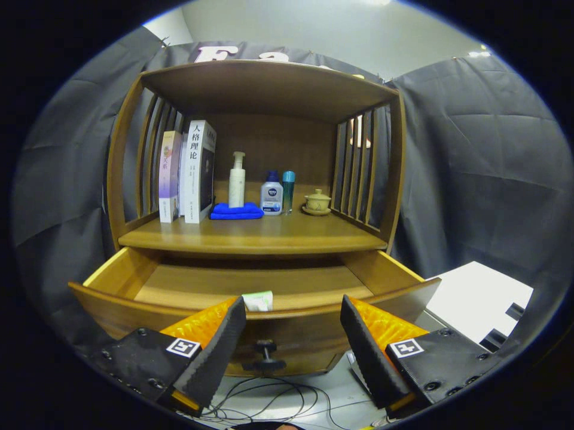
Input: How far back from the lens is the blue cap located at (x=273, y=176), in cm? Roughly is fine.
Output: The blue cap located at (x=273, y=176) sits about 53 centimetres away.
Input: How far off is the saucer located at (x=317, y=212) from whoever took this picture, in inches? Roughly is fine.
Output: It's roughly 23 inches from the lens.
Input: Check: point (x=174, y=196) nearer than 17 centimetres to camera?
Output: Nope
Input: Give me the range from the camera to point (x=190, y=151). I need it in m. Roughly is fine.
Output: Roughly 0.38 metres from the viewpoint.
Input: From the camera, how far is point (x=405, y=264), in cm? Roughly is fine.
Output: Its depth is about 95 centimetres.
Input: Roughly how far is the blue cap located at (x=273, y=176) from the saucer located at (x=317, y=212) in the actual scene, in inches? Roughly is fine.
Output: Approximately 7 inches.
